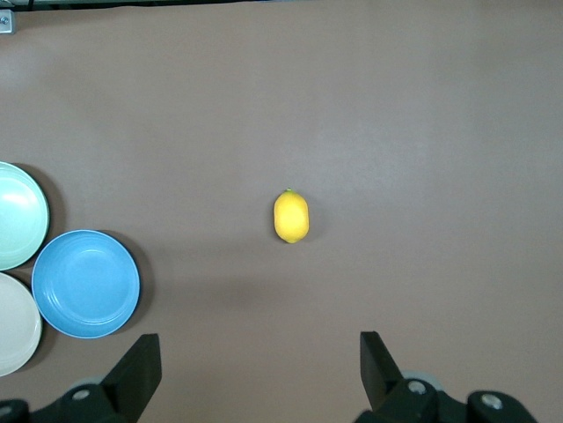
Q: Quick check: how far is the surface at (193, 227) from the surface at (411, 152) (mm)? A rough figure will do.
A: 413 millimetres
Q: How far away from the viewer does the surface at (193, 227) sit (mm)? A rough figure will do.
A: 620 millimetres
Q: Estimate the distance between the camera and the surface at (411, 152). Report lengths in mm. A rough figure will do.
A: 600 millimetres
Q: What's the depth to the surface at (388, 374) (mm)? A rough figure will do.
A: 115 millimetres
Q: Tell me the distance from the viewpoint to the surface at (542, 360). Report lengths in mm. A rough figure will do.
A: 607 millimetres
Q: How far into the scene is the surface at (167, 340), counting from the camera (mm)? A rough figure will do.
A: 631 millimetres
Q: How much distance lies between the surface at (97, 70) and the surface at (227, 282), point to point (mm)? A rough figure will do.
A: 452 millimetres
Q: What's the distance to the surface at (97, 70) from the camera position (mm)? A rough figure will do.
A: 612 millimetres
